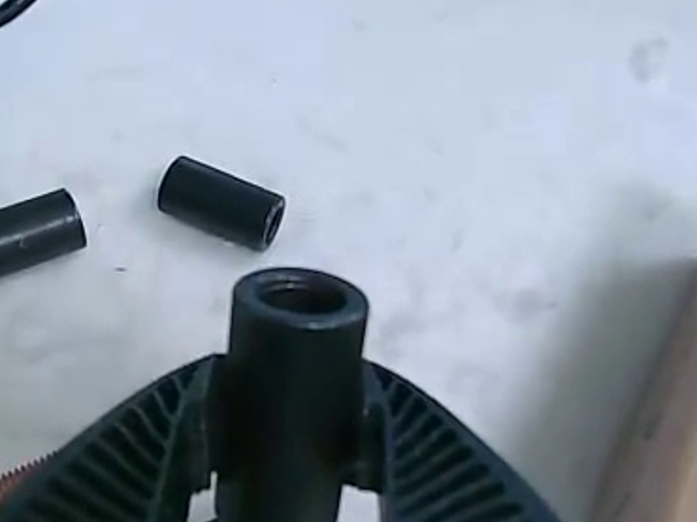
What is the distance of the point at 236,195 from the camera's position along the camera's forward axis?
24.7 centimetres

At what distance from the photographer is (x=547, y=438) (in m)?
0.233

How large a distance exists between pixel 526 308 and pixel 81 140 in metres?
0.151

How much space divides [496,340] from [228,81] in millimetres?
132

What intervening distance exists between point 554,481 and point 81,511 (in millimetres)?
160

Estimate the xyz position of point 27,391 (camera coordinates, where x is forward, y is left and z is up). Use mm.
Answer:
(219, 84, -34)

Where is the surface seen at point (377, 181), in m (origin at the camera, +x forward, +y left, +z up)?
(0.280, -0.010, 0.026)

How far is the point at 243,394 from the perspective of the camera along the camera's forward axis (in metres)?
0.122

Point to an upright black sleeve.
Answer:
(300, 319)

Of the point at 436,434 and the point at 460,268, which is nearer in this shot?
the point at 436,434

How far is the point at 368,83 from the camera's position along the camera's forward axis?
310 millimetres

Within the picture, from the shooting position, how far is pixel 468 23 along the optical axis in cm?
33.9

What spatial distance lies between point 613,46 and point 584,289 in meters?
0.126

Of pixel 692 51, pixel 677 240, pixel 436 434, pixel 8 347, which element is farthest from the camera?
pixel 692 51

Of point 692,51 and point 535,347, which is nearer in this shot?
point 535,347

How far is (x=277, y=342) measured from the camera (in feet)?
0.382

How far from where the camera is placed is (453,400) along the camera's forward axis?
235 millimetres

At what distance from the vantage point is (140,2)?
32.3 centimetres
